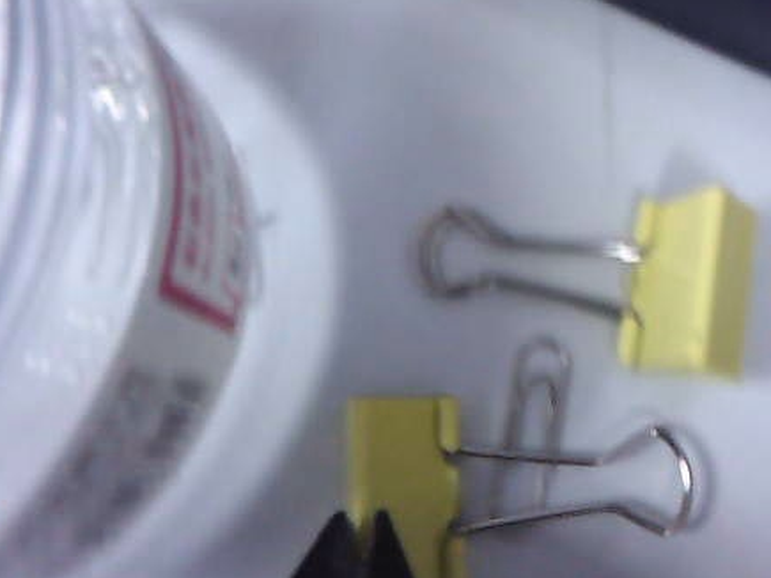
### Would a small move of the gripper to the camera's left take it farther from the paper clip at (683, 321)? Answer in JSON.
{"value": "yes"}

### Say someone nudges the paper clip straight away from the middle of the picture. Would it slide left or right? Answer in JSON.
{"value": "right"}

